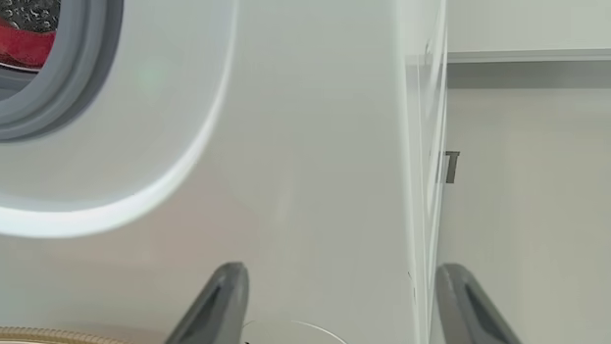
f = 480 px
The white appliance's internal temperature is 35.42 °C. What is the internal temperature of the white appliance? 35.42 °C
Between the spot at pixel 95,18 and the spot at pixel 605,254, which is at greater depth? spot at pixel 605,254
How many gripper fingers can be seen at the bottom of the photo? Two
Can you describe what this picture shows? Two dark gripper fingers point toward a white appliance with a round, grey-rimmed opening holding something red, next to a pale panel on the right.
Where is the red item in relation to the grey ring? The red item is inside the opening framed by the grey ring.
